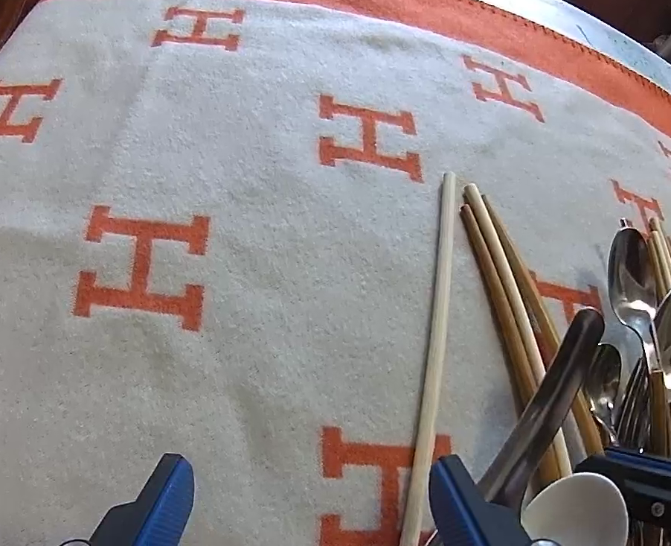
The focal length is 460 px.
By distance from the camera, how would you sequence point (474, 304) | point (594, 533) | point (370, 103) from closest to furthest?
point (594, 533) → point (474, 304) → point (370, 103)

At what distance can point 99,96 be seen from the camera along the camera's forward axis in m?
0.184

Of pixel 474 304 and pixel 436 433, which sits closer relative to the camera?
pixel 436 433

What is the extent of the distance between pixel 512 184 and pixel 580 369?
11.0 centimetres

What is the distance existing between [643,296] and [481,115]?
0.405 feet

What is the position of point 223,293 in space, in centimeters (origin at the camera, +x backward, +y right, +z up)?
(-15.4, -3.8, -0.6)

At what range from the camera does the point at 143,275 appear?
0.493ft

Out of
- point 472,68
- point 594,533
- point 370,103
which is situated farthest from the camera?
point 472,68

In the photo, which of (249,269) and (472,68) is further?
(472,68)

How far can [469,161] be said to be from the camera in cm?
20.9

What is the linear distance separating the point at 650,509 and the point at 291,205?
0.565 ft

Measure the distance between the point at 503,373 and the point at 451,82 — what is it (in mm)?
162

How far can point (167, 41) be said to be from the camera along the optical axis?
0.684 feet

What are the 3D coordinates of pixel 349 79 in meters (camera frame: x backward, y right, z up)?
(-0.218, 0.008, 0.098)

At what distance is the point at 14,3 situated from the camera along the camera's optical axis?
0.257m

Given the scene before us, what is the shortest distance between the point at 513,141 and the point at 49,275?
224 millimetres

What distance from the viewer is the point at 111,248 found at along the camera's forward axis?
0.152 m

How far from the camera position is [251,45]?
21.7 cm

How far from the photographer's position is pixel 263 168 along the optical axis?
0.181 metres

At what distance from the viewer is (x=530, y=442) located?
0.128m

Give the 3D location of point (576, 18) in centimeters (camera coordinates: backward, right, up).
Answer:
(-36.0, 23.9, 26.2)

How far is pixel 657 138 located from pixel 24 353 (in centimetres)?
41.4
